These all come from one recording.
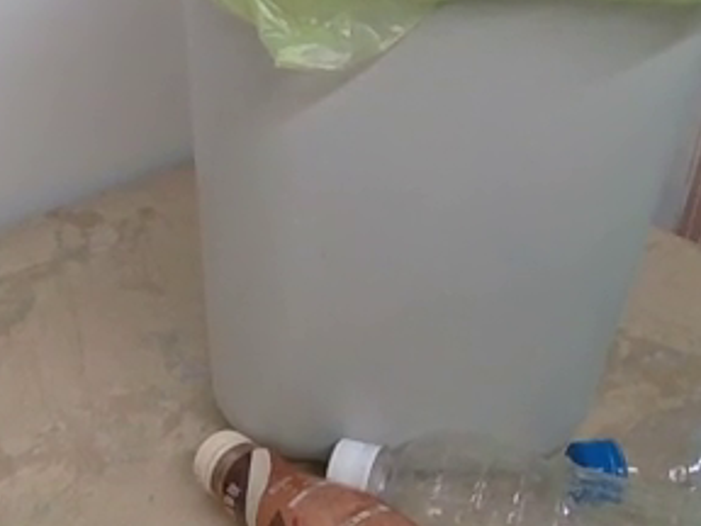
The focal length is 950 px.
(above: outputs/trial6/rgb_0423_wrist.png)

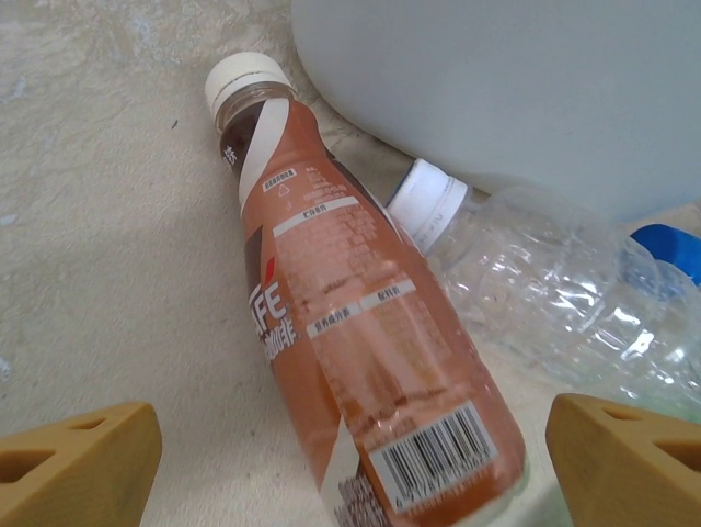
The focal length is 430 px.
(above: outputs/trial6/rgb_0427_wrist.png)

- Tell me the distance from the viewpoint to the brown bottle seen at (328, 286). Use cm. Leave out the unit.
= 11.4
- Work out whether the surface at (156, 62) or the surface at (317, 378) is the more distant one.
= surface at (156, 62)
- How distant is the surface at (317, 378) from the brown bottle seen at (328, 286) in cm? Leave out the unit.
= 2.4
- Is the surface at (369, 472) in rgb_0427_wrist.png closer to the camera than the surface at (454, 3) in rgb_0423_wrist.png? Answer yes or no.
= yes
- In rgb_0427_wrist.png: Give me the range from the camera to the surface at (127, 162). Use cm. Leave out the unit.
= 16.0
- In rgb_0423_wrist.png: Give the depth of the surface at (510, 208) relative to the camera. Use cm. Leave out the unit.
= 39.9
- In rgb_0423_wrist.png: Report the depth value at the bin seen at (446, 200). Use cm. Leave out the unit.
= 39.3
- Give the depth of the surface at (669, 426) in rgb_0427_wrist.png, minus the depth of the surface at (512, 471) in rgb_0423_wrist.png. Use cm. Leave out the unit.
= -36.5
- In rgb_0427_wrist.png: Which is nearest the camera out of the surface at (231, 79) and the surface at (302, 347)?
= surface at (302, 347)
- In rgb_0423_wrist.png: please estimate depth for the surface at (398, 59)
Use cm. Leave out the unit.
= 35.6
